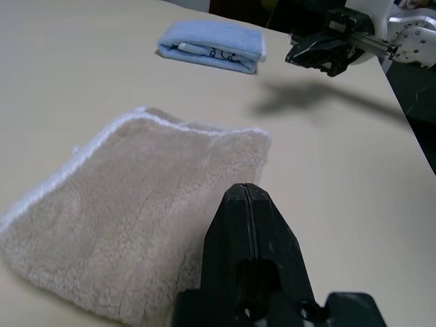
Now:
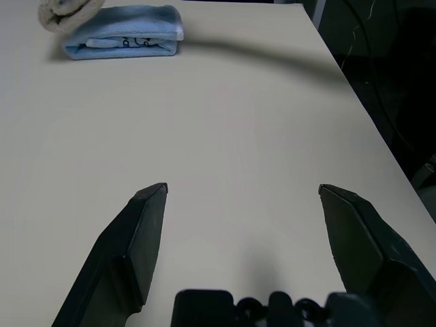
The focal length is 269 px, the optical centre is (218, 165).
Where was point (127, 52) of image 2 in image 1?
[211, 61]
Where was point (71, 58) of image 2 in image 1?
[161, 55]
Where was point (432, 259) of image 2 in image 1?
out of view
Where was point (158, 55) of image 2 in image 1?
[238, 70]
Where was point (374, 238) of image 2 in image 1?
on the gripper
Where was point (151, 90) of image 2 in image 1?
[228, 100]
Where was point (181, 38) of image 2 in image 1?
[264, 60]
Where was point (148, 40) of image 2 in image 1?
[233, 55]
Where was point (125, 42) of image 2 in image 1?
[212, 52]
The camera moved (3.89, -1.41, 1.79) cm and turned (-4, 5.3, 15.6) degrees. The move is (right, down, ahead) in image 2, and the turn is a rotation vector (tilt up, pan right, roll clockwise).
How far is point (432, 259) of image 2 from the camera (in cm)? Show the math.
In image 1: out of view, so can't triangulate
Estimated depth ~ 18.4 cm
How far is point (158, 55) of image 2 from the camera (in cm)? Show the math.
In image 1: (238, 70)
Lens distortion: small
With the camera's turn undone = (238, 70) rotated by (4, -5.3, -15.6) degrees = (184, 50)
Parallax in x = 184 - 158 = 26 px
Pixels from centre = 184 - 218 = -34 px
Depth = (focal length * move right - pixels from centre * move ahead) / parallax = (269 * 3.89 - (-34) * 1.79) / 26 = (1046.41 - (-60.86)) / 26 = 1107.27 / 26 = 42.6 cm
